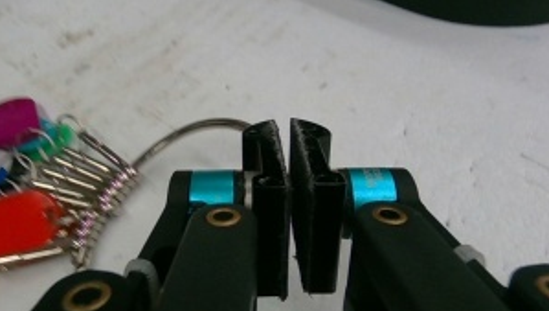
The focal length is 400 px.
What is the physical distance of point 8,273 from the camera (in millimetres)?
139

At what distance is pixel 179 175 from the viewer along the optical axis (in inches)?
3.72

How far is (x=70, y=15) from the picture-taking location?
9.48 inches

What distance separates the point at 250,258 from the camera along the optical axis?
0.210ft

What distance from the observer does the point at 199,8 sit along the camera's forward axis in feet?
0.76

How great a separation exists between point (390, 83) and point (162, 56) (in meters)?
0.12

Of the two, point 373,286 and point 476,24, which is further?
point 476,24

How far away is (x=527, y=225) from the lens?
5.44 inches

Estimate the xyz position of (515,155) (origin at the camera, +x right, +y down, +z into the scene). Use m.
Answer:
(0.091, 0.000, 0.156)

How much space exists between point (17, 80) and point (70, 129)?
0.06m

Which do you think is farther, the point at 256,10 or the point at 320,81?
the point at 256,10

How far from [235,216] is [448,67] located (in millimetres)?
150

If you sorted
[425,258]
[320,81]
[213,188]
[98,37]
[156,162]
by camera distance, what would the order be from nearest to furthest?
[425,258], [213,188], [156,162], [320,81], [98,37]

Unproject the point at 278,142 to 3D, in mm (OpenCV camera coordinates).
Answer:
(1, -3, 104)

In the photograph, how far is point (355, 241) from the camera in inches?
3.06

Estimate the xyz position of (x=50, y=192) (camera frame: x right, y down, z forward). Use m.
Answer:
(-0.087, 0.014, 0.149)

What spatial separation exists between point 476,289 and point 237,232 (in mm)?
38

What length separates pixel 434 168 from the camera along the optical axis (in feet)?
0.51

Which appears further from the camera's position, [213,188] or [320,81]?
[320,81]

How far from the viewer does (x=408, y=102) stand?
176 millimetres

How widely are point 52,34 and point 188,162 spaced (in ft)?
0.45

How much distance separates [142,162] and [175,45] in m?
0.08

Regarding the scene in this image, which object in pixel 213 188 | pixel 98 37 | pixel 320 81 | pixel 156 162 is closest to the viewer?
pixel 213 188
